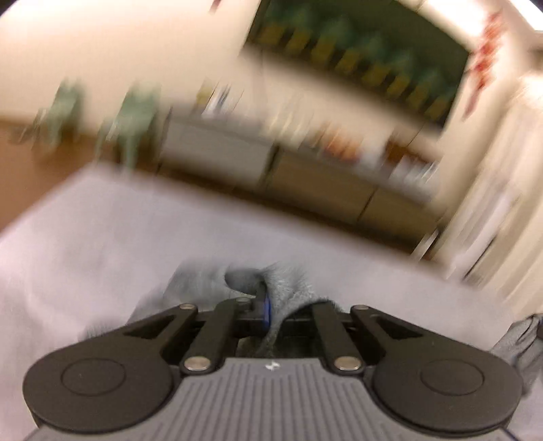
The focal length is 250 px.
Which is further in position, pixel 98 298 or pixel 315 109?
pixel 315 109

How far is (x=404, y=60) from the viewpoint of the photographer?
49.76 inches

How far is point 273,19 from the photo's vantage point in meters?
1.22

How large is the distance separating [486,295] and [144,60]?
2.40 metres

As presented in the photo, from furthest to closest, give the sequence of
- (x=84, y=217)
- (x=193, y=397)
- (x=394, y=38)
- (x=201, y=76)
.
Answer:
1. (x=201, y=76)
2. (x=394, y=38)
3. (x=84, y=217)
4. (x=193, y=397)

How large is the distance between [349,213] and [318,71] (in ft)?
3.11

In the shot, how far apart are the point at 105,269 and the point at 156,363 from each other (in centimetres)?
26.6

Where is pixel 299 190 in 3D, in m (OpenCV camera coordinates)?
(0.161, -0.239, 1.485)

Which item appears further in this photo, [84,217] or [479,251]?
[479,251]

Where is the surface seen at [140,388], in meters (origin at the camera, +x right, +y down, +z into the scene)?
(-0.033, 0.039, 0.049)

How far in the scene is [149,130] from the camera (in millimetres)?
1636

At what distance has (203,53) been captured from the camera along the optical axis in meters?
1.45

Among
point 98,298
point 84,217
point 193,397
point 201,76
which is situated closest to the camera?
point 193,397

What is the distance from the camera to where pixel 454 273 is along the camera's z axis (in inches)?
66.39

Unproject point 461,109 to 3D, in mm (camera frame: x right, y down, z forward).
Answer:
(1526, -979, 1459)

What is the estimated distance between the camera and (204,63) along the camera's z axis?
1.49m

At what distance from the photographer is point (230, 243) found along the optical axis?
15.33 inches

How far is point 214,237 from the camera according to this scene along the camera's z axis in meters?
0.39

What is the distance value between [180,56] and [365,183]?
1.58 meters

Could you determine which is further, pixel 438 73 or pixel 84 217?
pixel 438 73

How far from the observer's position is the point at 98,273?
25.2cm

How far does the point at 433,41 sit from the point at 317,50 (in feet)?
2.91

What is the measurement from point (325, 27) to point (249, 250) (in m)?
1.61
